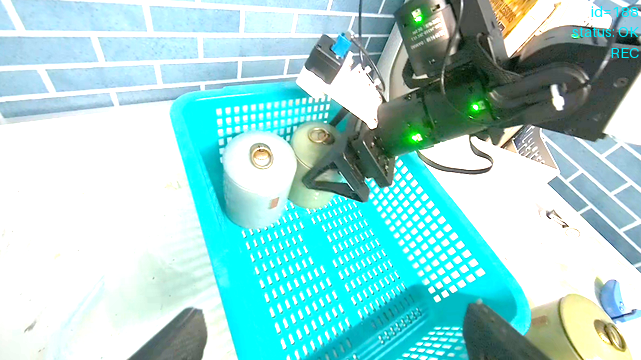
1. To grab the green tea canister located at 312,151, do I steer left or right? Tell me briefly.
Left, I think.
